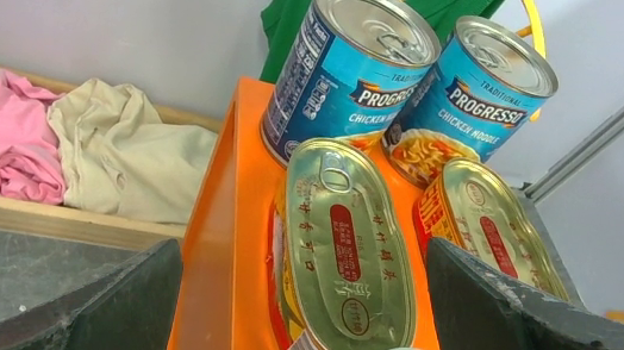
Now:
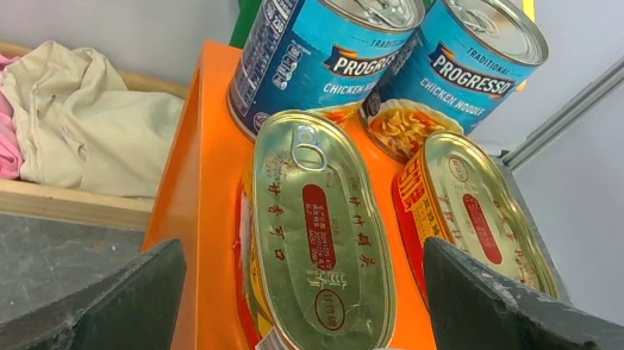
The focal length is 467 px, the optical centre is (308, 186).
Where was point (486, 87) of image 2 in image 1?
[499, 117]
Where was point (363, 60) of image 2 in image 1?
[385, 92]
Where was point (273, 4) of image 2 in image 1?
[304, 44]
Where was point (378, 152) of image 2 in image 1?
[399, 179]
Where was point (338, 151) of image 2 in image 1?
[362, 175]
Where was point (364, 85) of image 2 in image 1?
[386, 115]
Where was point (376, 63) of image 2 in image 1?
[397, 95]
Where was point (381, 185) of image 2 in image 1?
[403, 207]
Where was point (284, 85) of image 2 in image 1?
[313, 115]
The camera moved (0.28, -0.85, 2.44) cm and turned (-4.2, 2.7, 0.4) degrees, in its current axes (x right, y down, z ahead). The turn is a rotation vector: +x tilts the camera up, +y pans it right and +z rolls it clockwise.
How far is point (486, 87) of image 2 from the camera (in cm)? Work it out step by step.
Same point in image 1: (499, 117)
Lens distortion: small
Without the rotation = (499, 117) rotated by (4.2, -2.7, -0.4) degrees = (476, 82)
Disparity in x = 476 - 486 = -10 px
Pixels from centre = 476 - 308 = 168 px
Depth = (focal length × move right - pixels from centre × move ahead) / disparity = (467 × 0.28 - 168 × 2.44) / (-10) = (130.76 - 409.92) / (-10) = -279.16 / (-10) = 27.9 cm
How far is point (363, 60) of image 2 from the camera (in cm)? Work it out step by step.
Same point in image 1: (385, 92)
Lens distortion: small
Without the rotation = (385, 92) rotated by (4.2, -2.7, -0.4) degrees = (363, 56)
Disparity in y = 56 - 60 = -4 px, too small to triangulate
Depth by eye ≈ 23.8 cm
